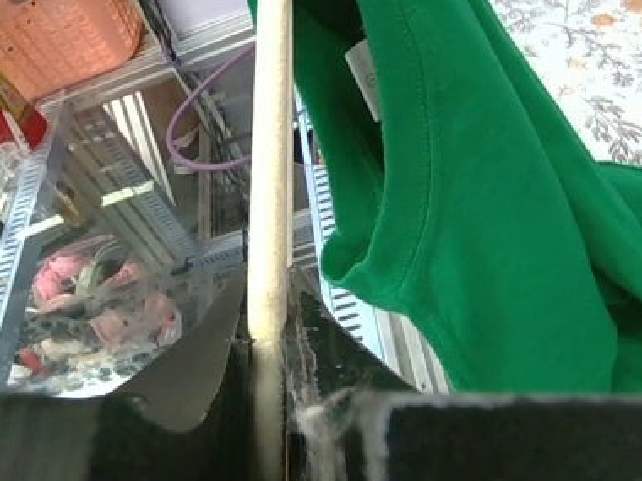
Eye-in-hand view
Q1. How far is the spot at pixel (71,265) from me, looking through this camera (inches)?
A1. 27.0

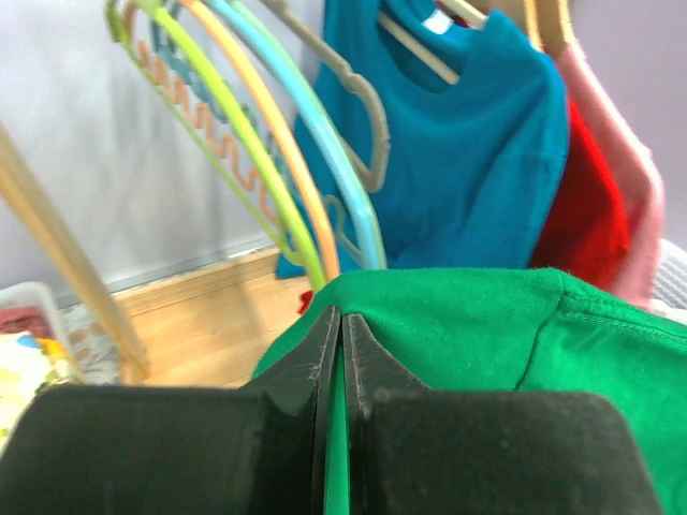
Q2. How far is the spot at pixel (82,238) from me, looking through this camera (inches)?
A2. 26.6

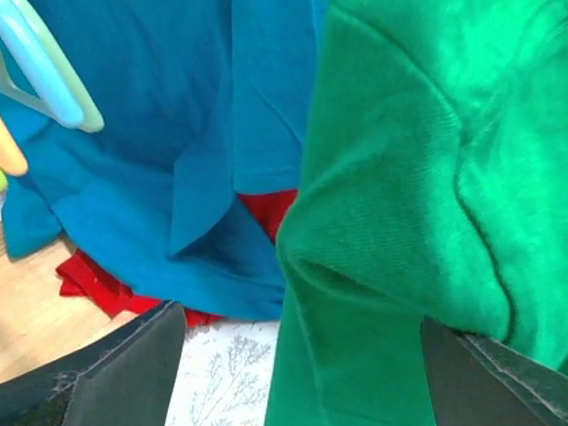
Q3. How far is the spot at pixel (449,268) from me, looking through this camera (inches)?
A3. 4.4

